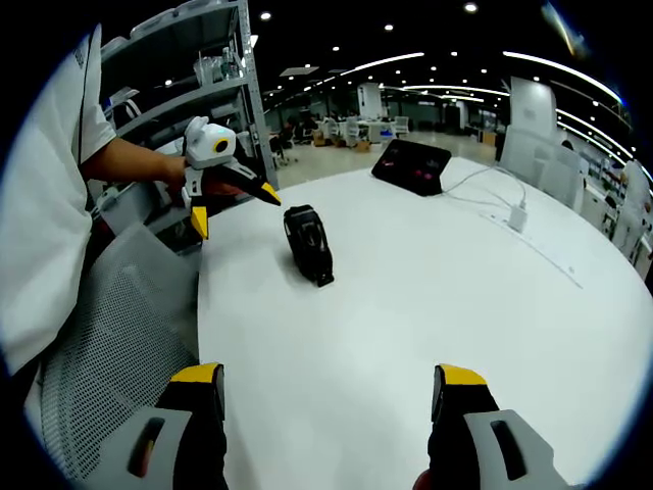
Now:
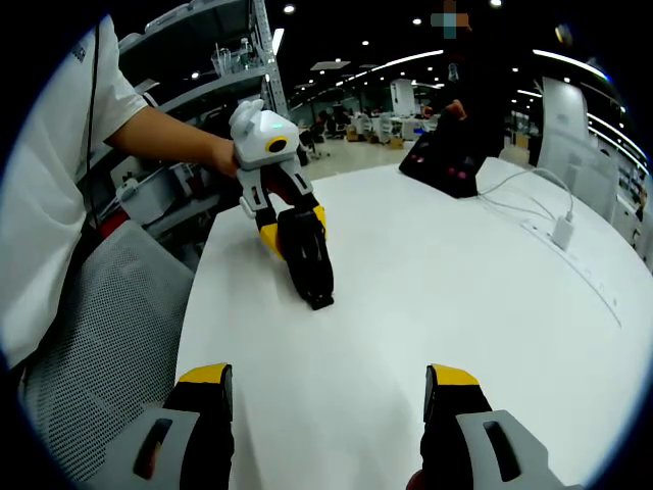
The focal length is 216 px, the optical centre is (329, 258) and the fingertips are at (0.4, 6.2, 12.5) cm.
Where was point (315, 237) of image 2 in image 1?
[318, 230]
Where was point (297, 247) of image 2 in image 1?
[305, 237]
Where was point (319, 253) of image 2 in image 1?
[322, 242]
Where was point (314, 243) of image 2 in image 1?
[319, 233]
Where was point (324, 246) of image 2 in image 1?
[325, 236]
